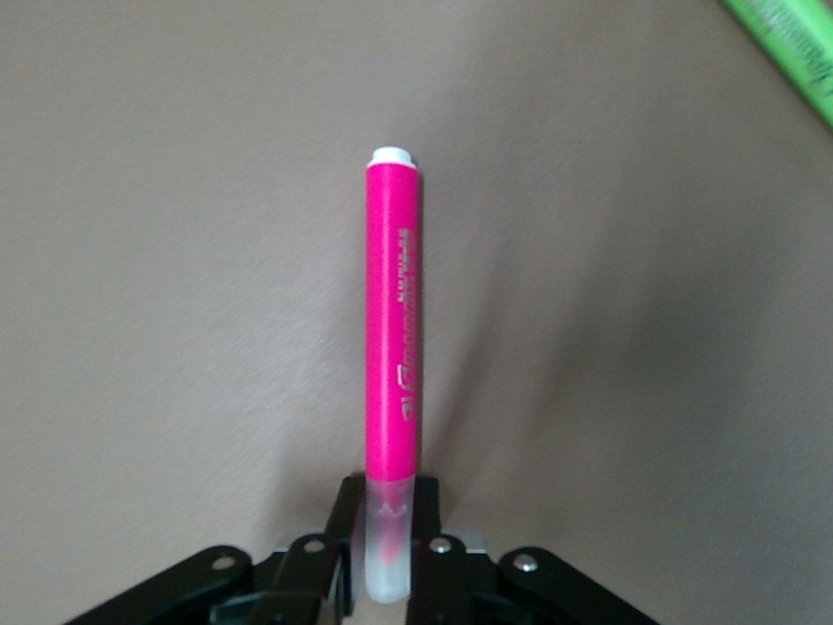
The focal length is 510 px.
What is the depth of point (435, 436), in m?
0.155
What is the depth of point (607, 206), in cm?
14.8
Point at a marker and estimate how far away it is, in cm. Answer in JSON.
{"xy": [392, 313], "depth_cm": 14.4}
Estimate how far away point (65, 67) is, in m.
0.151
